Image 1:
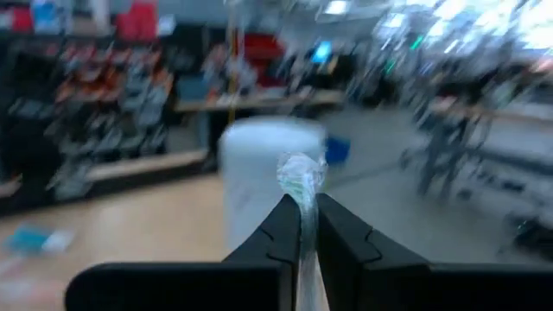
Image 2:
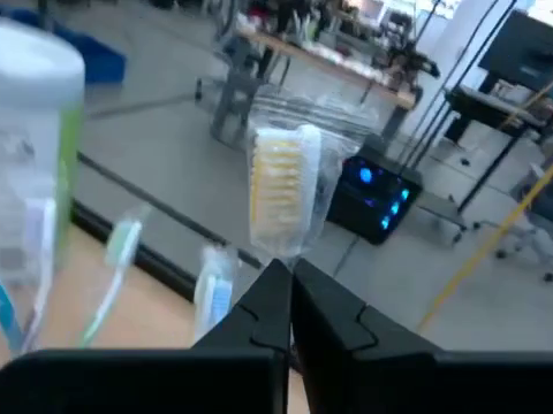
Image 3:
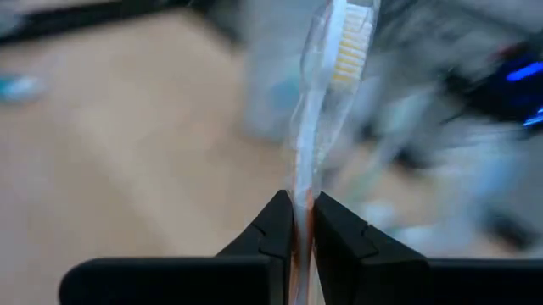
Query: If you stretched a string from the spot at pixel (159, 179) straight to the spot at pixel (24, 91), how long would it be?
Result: around 24.6 centimeters
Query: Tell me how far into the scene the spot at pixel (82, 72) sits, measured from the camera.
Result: around 41.8 centimeters
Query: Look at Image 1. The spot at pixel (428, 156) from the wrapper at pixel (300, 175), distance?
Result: around 282.2 centimeters
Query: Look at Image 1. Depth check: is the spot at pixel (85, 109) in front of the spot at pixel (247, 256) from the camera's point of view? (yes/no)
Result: no
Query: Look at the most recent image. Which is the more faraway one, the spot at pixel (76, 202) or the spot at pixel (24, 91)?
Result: the spot at pixel (24, 91)
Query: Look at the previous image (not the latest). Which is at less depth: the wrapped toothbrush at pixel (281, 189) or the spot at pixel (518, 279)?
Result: the wrapped toothbrush at pixel (281, 189)
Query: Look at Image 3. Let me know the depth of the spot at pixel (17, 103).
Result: around 36.2 centimeters
